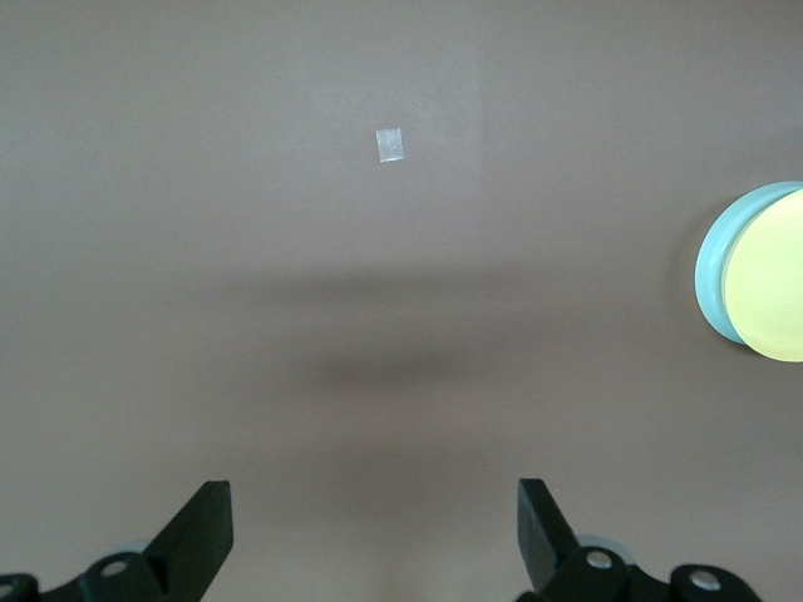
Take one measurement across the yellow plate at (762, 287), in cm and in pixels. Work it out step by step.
Actual size ≈ 15.1 cm
Edge pixels: (762, 211), (762, 354)
Size in pixels = 354 − 211 = 143 px
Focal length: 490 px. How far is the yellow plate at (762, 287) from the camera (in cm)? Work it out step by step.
Depth = focal length × actual size ÷ size in pixels = 490 × 15.1 ÷ 143 = 51.7 cm
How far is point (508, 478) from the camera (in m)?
0.572
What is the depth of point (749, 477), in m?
0.581
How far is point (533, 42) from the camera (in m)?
0.469
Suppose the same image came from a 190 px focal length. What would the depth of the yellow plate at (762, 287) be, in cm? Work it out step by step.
Depth = focal length × actual size ÷ size in pixels = 190 × 15.1 ÷ 143 = 20.1 cm
